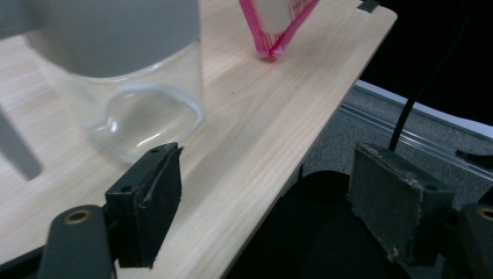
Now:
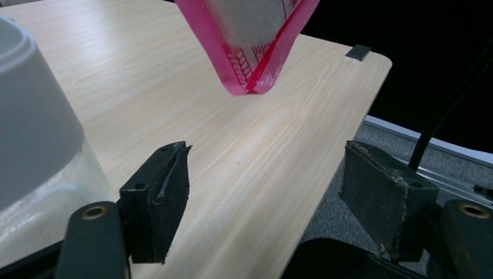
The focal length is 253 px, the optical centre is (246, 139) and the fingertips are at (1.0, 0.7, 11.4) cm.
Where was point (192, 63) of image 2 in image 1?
[225, 6]
